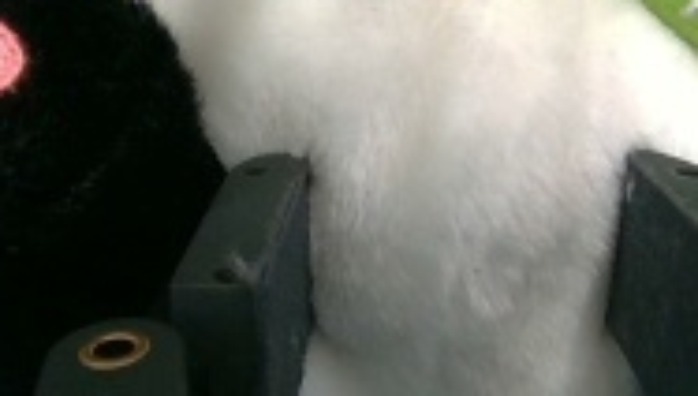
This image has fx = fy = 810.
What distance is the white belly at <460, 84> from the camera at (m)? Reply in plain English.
The depth is 0.104 metres.
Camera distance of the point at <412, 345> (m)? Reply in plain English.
It's 0.098 metres away.
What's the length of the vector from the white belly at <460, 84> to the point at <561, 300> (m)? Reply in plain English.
Best guess: 0.030 metres.
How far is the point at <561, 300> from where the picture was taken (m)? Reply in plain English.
Looks like 0.094 metres.
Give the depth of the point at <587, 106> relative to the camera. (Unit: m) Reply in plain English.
I'd estimate 0.093 metres.
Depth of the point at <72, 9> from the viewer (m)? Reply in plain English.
Somewhere near 0.091 metres.
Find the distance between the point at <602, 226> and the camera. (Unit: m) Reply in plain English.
Somewhere near 0.093 metres.
